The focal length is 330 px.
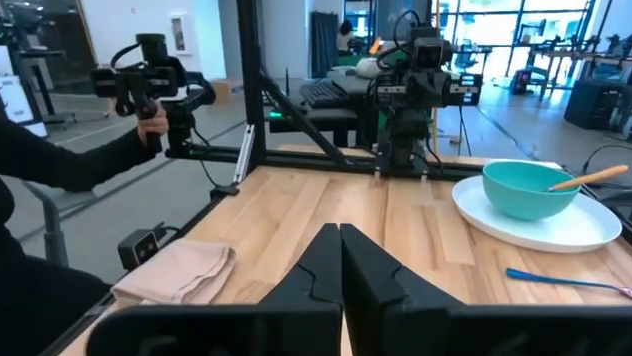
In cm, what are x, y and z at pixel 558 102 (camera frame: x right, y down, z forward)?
(416.5, -129.5, 556.7)

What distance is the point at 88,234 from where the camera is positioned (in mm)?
2095

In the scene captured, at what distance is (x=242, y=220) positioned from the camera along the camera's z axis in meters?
0.597

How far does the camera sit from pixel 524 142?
3.833 m

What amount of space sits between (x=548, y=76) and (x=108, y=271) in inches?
258.57

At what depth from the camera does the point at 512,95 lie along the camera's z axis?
591.4 centimetres

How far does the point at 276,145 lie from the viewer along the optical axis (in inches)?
39.85

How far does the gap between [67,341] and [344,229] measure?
16.12 inches

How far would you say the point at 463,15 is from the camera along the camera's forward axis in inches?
198.50

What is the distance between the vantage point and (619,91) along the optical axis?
4115 millimetres

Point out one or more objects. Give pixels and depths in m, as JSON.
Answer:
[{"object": "plate", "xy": [555, 228], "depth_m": 0.542}]

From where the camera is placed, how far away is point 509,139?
3.960 m

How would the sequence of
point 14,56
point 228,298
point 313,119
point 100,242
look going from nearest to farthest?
point 228,298
point 313,119
point 100,242
point 14,56

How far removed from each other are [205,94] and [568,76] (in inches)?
253.01

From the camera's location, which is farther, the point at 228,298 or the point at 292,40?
the point at 292,40

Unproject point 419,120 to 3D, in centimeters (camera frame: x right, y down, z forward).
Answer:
(22.7, -12.6, 71.6)

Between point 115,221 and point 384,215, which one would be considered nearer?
point 384,215

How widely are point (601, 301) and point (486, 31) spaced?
5.811 meters
